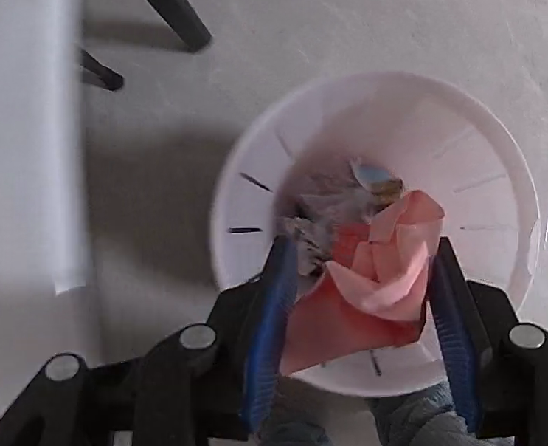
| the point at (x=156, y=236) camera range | 89.0 cm |
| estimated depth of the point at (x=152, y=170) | 89.0 cm |
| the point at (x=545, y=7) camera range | 81.9 cm |
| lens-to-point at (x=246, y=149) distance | 33.7 cm |
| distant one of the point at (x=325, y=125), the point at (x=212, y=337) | the point at (x=325, y=125) |
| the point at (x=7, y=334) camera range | 11.6 cm |
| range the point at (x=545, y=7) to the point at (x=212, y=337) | 108.9 cm |
